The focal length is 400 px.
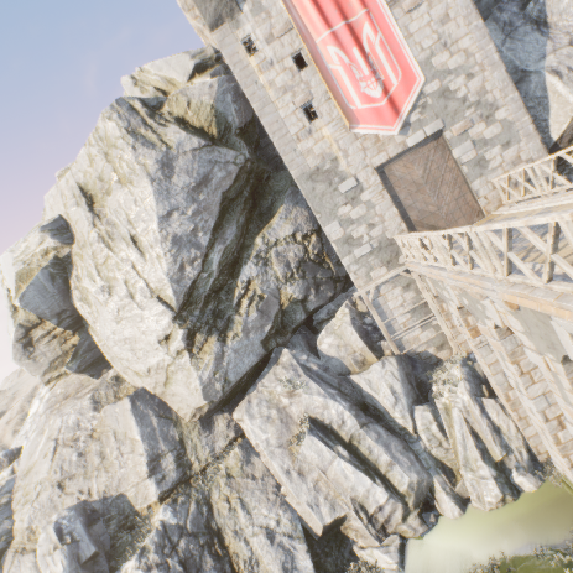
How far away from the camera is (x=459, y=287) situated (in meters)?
10.4

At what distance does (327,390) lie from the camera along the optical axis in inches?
630

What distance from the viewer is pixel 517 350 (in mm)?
9943

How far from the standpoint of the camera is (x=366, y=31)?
15643mm

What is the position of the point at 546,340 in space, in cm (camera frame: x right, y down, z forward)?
(478, 101, 699)

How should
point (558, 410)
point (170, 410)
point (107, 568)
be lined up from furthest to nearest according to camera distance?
point (170, 410)
point (107, 568)
point (558, 410)

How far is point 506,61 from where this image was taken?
1698 centimetres

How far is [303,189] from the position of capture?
1661 centimetres

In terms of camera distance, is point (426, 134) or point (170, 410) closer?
point (426, 134)

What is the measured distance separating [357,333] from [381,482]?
6.05 metres

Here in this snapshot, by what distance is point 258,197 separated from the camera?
1913cm

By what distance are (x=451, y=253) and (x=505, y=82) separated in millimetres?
10486

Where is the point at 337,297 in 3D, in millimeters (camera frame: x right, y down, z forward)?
(2470, 585, 18867)

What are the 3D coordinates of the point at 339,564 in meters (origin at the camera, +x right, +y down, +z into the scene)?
(2.02, 10.49, 14.19)

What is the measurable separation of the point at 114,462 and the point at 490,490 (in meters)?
15.9

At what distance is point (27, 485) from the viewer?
64.7ft

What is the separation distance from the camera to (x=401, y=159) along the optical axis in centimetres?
1623

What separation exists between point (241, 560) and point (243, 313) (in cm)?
969

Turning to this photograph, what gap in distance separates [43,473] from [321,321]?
50.3 feet

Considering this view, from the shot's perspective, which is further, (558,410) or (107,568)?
(107,568)

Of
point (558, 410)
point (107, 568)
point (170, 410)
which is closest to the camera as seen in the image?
point (558, 410)

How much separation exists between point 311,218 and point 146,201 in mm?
7153
